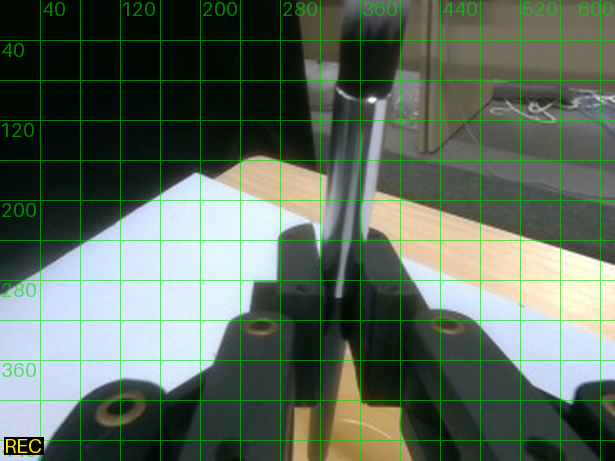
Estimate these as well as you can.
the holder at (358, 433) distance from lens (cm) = 24.8
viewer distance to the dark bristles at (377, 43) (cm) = 6.1
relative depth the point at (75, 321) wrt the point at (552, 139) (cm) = -140.4
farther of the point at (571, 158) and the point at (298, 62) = point at (571, 158)
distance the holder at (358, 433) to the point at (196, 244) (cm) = 24.2
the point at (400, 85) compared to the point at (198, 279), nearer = point at (198, 279)
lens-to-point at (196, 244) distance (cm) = 41.4
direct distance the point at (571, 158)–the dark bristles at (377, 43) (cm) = 188.4
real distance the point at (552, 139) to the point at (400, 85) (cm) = 78.4
